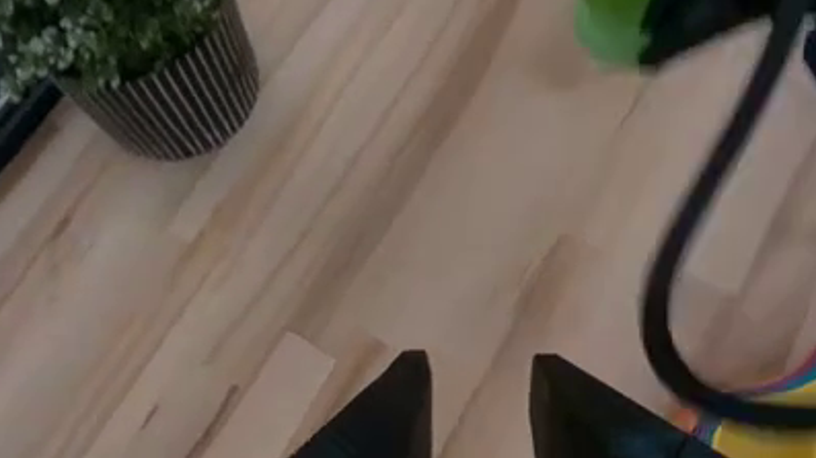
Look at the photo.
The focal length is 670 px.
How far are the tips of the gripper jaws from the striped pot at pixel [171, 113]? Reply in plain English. Estimated at 39.2 cm.
